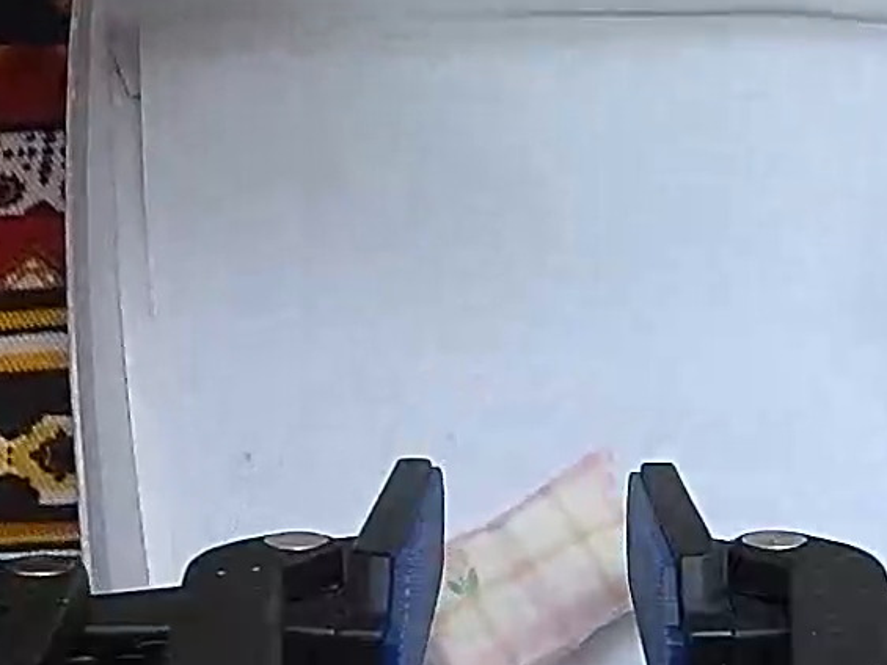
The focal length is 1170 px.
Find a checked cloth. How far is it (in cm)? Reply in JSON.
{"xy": [532, 607], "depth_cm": 17.6}
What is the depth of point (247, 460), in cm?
18.5
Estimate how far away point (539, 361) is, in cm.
20.9
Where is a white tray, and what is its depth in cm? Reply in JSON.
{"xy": [870, 192], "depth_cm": 25.1}
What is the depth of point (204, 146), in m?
0.214
